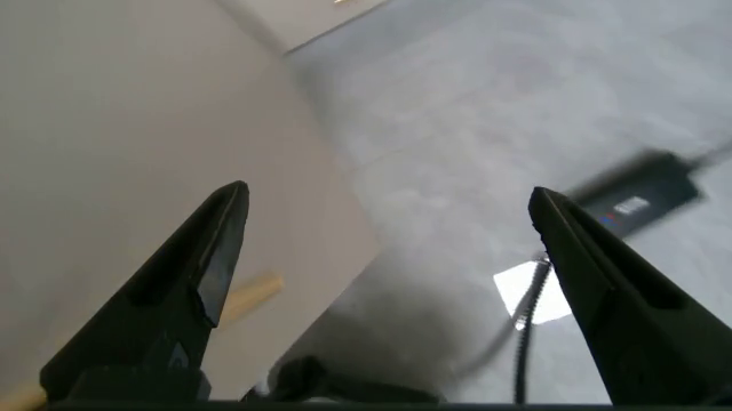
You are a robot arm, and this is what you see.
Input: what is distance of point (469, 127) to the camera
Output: Approximately 70.7 centimeters.
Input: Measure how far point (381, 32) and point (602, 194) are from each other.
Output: Approximately 49.7 centimeters.
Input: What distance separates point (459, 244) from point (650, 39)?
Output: Approximately 50.3 centimeters.
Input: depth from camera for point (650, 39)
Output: Approximately 65.9 centimeters.
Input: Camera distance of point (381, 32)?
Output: Approximately 70.7 centimeters.
